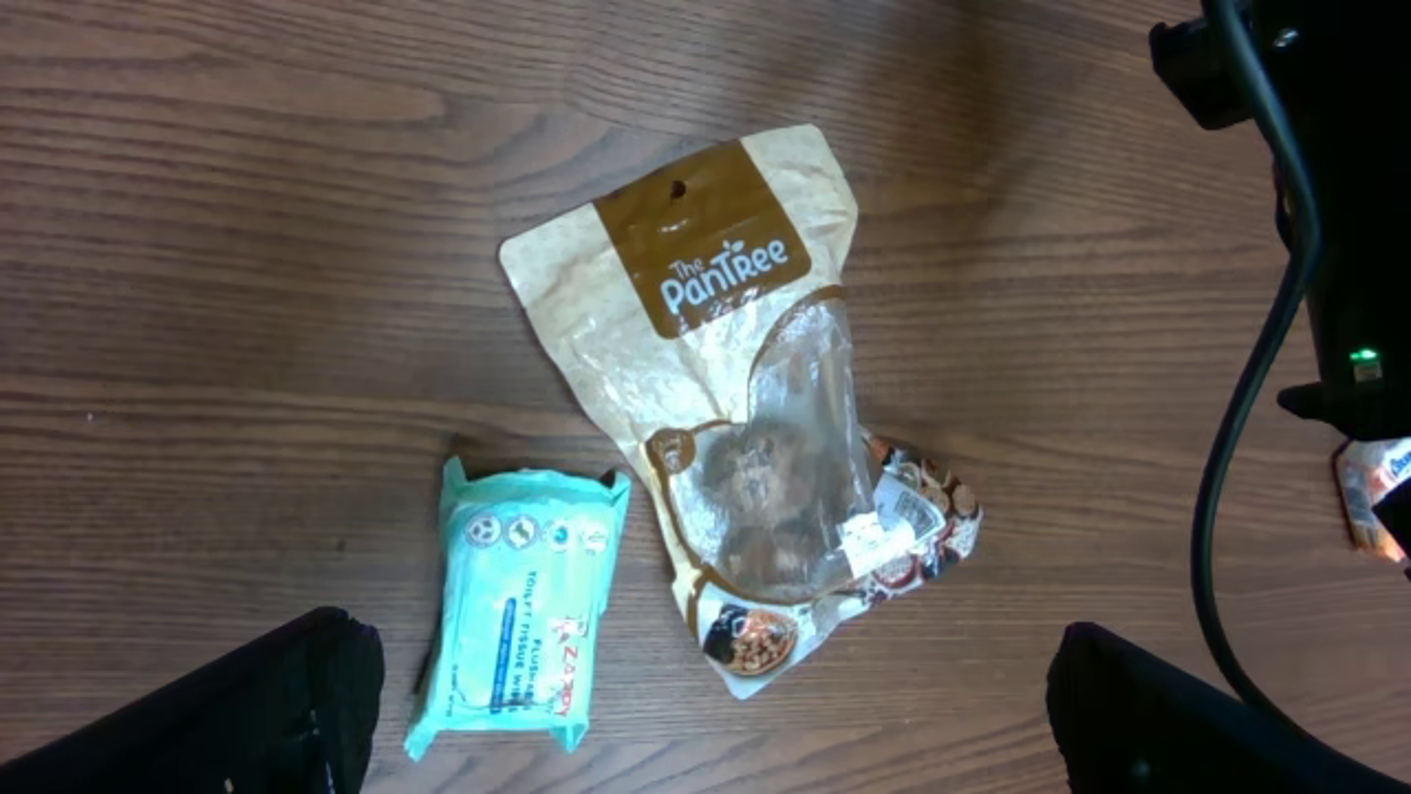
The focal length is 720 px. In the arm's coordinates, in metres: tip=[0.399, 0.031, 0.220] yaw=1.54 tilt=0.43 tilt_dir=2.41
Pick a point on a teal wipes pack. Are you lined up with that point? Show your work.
Teal wipes pack: pixel (532, 521)
Going straight down, the gripper lands at: (557, 409)
Gap right in the image ≈ -0.013 m
Gap up in the image ≈ -0.043 m
Image right, in the arm's axes = (cos(yaw), sin(yaw)) = (cos(1.54), sin(1.54)) = (0.031, 1.000)
Image up, in the arm's axes = (-sin(yaw), cos(yaw)) = (-1.000, 0.031)
Move = gap right × image right + gap up × image up = -0.013 × (0.031, 1.000) + (-0.043) × (-1.000, 0.031) = (0.043, -0.014) m
Target = tip + move = (0.399, 0.031) + (0.043, -0.014) = (0.442, 0.017) m
Length of the move = √(0.043² + (-0.014)²) = 0.045 m
Lined up (within 0.02 m)? 0.045 ≥ 0.02, so no
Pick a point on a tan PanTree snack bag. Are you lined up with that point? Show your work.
Tan PanTree snack bag: pixel (677, 283)
Going straight down, the gripper lands at: (557, 409)
Gap right in the image ≈ 0.045 m
Gap up in the image ≈ 0.053 m
Image right, in the arm's axes = (cos(yaw), sin(yaw)) = (cos(1.54), sin(1.54)) = (0.031, 1.000)
Image up, in the arm's axes = (-sin(yaw), cos(yaw)) = (-1.000, 0.031)
Move = gap right × image right + gap up × image up = 0.045 × (0.031, 1.000) + 0.053 × (-1.000, 0.031) = (-0.052, 0.047) m
Target = tip + move = (0.399, 0.031) + (-0.052, 0.047) = (0.347, 0.078) m
Length of the move = √((-0.052)² + 0.047²) = 0.070 m
Lined up (within 0.02 m)? 0.070 ≥ 0.02, so no
